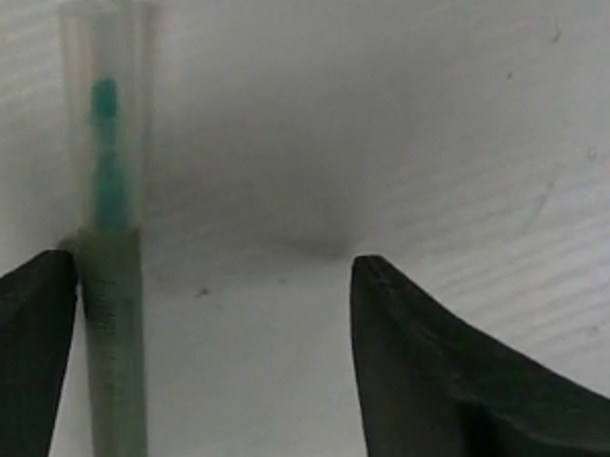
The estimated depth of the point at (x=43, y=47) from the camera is 13 centimetres.
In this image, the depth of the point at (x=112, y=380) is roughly 16 centimetres.
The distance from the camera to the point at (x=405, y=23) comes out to 14 centimetres.
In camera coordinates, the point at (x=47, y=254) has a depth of 14 centimetres.
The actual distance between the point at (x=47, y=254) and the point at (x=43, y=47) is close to 4 centimetres.
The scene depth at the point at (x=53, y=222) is 14 centimetres.
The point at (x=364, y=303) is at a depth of 13 centimetres.
